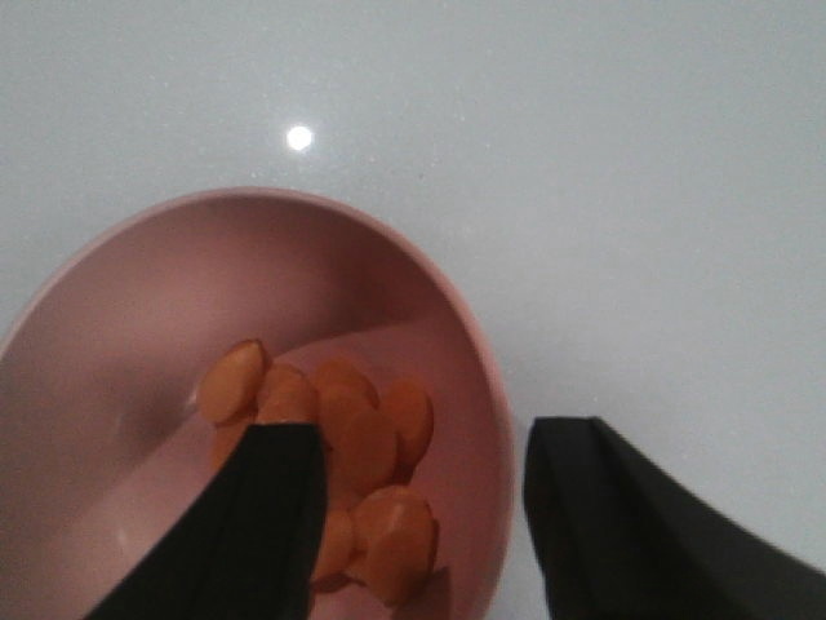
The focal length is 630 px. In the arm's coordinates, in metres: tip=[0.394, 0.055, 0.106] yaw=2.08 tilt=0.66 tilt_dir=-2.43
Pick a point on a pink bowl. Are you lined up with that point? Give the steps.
Pink bowl: pixel (105, 461)
Spot straight below the gripper: (457, 473)
Gap right in the picture ≈ -0.109 m
Gap up in the picture ≈ 0.006 m
Picture right, in the arm's axes = (cos(yaw), sin(yaw)) = (cos(2.08), sin(2.08)) = (-0.487, 0.873)
Picture up, in the arm's axes = (-sin(yaw), cos(yaw)) = (-0.873, -0.487)
Move = gap right * picture right + gap up * picture up = -0.109 * (-0.487, 0.873) + 0.006 * (-0.873, -0.487) = (0.048, -0.098) m
New position = tip + move = (0.394, 0.055) + (0.048, -0.098) = (0.442, -0.043) m
Distance to move = sqrt(0.048^2 + (-0.098)^2) = 0.109 m
Lined up (within 0.02 m)? 0.109 >= 0.02, so no
